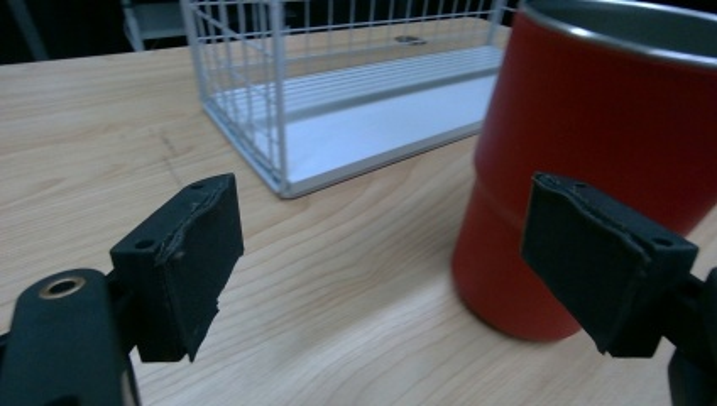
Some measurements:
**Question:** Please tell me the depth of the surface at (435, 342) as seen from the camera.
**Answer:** 17.7cm

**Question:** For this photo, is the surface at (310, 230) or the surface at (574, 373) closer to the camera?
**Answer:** the surface at (574, 373)

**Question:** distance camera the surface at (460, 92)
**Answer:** 37.7cm

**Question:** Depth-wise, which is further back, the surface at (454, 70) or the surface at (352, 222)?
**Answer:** the surface at (454, 70)

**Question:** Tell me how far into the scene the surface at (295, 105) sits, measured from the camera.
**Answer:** 32.4cm

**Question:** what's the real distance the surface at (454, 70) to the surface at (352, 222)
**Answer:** 28.2cm

